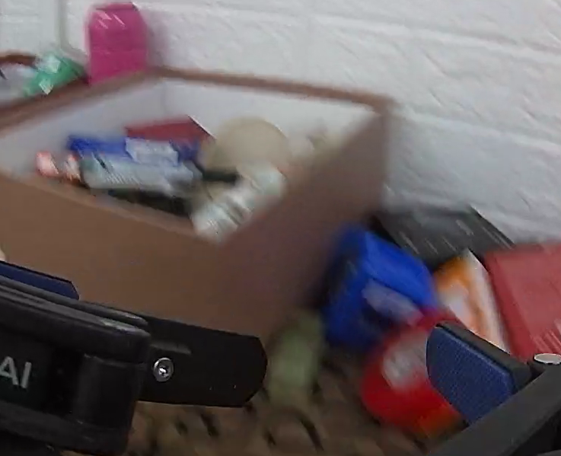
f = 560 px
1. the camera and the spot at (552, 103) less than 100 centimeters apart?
yes
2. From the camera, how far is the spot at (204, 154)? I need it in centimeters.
approx. 50.3 centimeters
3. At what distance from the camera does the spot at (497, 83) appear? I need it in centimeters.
approx. 46.1 centimeters
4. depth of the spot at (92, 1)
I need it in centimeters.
approx. 61.5 centimeters
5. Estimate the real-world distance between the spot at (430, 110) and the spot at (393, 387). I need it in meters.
approx. 0.279 meters
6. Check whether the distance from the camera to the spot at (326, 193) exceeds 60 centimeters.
no
